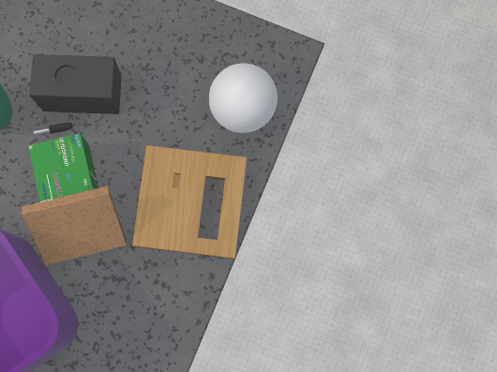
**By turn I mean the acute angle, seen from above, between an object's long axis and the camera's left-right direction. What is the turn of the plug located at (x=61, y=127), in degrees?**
12

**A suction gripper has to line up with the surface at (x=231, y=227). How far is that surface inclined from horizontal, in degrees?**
0

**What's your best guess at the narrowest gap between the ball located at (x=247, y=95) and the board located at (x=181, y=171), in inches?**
1.0

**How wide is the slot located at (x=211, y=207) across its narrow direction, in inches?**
0.8

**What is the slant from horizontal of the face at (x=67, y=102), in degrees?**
90

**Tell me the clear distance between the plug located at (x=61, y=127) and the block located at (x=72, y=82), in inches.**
0.5

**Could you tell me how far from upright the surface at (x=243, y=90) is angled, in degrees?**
83

